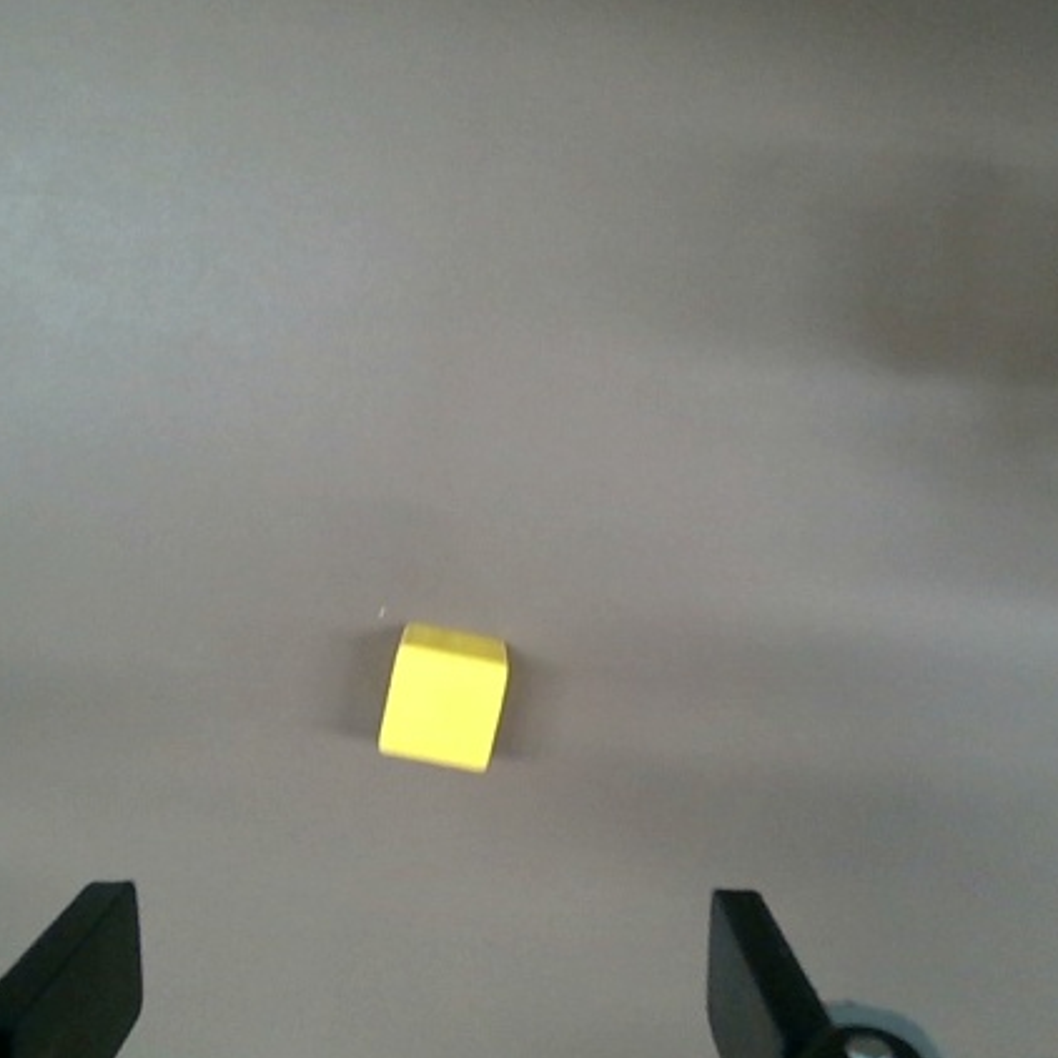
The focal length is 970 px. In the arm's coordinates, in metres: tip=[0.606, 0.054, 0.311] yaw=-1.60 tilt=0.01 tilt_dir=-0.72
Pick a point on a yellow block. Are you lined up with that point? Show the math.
Yellow block: at (442, 698)
Going straight down, the gripper lands at: (466, 614)
Offset right in the picture ~ -0.009 m
Offset up in the picture ~ -0.028 m
Picture right, in the arm's axes = (cos(yaw), sin(yaw)) = (cos(-1.60), sin(-1.60)) = (-0.029, -1.000)
Picture up, in the arm's axes = (-sin(yaw), cos(yaw)) = (1.000, -0.029)
Move = offset right * picture right + offset up * picture up = -0.009 * (-0.029, -1.000) + (-0.028) * (1.000, -0.029) = (-0.028, 0.010) m
New position = tip + move = (0.606, 0.054) + (-0.028, 0.010) = (0.578, 0.064) m
Length of the move = sqrt((-0.028)**2 + 0.010**2) = 0.030 m
Lined up (within 0.02 m)? 0.030 >= 0.02, so no
